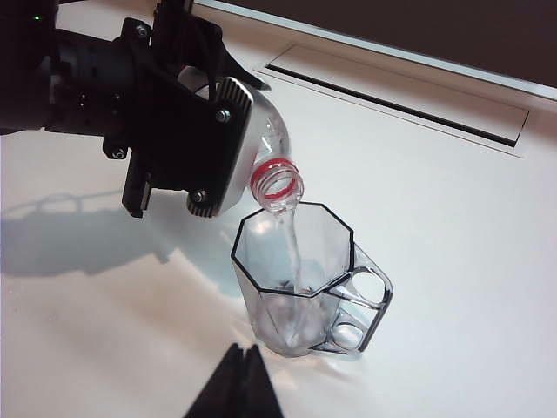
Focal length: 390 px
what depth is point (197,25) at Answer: approximately 23 centimeters
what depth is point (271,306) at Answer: approximately 25 centimeters
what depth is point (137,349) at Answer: approximately 31 centimeters
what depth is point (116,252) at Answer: approximately 38 centimeters
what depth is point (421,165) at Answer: approximately 46 centimeters
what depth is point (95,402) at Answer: approximately 29 centimeters
